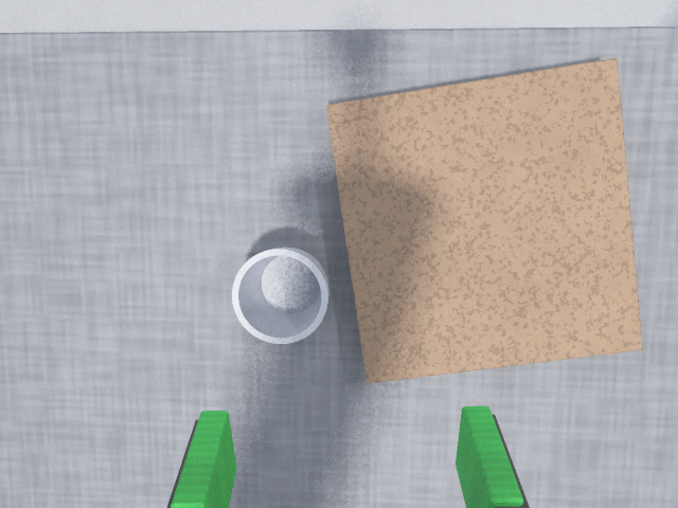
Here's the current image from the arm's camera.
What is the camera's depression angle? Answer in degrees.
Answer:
about 83°
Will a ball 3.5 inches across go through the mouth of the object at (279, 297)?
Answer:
nope
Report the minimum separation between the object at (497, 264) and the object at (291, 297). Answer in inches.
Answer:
about 0.6 inches
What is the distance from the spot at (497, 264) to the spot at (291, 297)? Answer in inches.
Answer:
about 5.9 inches
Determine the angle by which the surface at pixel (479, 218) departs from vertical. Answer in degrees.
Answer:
about 90°
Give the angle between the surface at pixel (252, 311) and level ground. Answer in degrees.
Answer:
about 86°
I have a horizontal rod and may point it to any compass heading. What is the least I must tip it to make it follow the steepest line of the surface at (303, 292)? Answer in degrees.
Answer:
about 0°
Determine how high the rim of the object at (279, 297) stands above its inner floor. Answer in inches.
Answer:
about 2.0 inches
